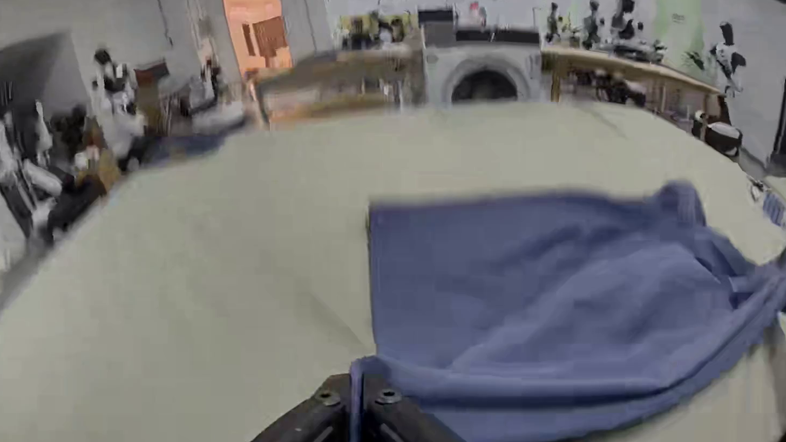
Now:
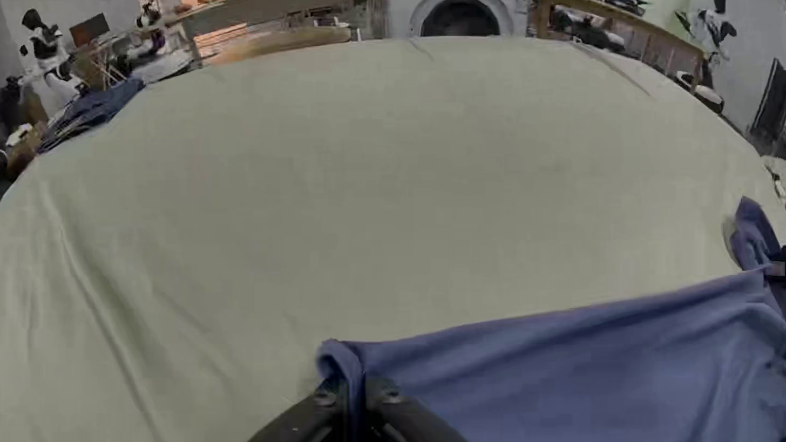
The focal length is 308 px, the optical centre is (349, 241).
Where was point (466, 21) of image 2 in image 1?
[490, 87]
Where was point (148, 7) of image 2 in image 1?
[211, 63]
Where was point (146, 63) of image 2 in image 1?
[205, 111]
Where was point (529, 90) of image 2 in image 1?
[524, 141]
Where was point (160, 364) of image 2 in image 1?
[298, 268]
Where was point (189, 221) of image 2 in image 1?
[306, 209]
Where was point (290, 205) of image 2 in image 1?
[369, 203]
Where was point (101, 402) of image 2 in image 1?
[253, 290]
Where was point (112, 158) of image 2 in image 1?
[226, 177]
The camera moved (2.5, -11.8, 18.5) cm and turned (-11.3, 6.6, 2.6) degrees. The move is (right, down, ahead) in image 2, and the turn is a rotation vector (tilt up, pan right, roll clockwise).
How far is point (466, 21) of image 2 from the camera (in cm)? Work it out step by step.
Same point in image 1: (490, 87)
Lens distortion: too large to triangulate
Depth by eye ≈ 96.0 cm
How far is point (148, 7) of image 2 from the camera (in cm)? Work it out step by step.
Same point in image 1: (211, 63)
Lens distortion: too large to triangulate
Depth by eye ≈ 211.5 cm
